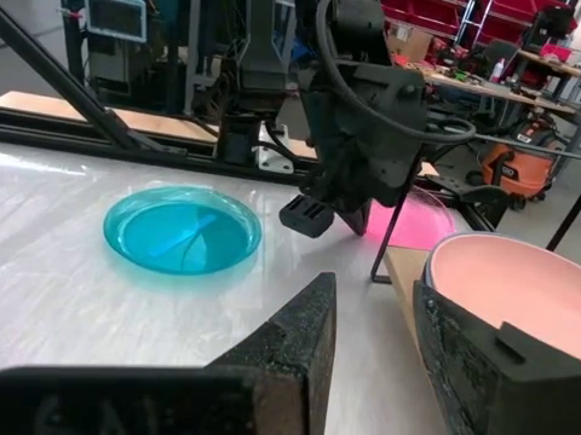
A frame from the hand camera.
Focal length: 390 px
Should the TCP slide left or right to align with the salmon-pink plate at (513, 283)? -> right
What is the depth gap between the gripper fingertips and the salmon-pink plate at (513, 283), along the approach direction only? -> 0.250 m
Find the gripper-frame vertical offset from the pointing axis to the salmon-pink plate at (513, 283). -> 0.144 m down
